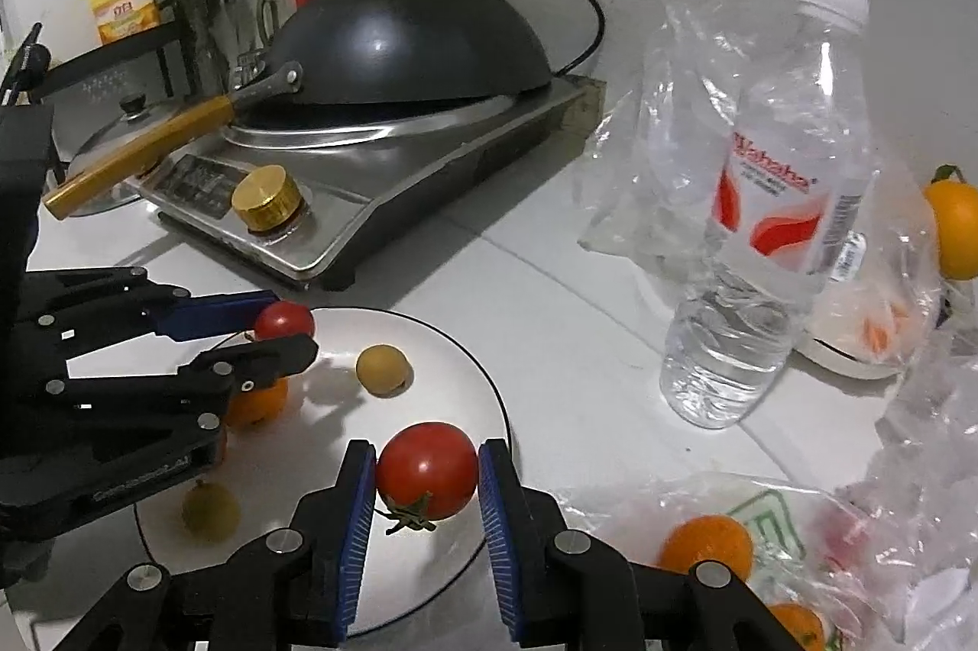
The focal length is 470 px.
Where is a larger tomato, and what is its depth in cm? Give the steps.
Position in the image: (426, 469)
Opposite edges: (384, 502), (472, 443)
Apparent size = √((472 - 384)² + (502 - 443)²) = 106 px
Real size ≈ 2.8 cm
Distance = focal length · real size / apparent size = 470 · 2.8 / 106 = 12.4 cm
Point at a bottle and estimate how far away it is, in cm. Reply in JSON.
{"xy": [769, 227], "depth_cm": 14.6}
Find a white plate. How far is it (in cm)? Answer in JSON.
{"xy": [478, 380], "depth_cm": 22.0}
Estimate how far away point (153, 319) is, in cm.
17.2
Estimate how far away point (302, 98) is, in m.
0.351
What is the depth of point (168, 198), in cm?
33.0
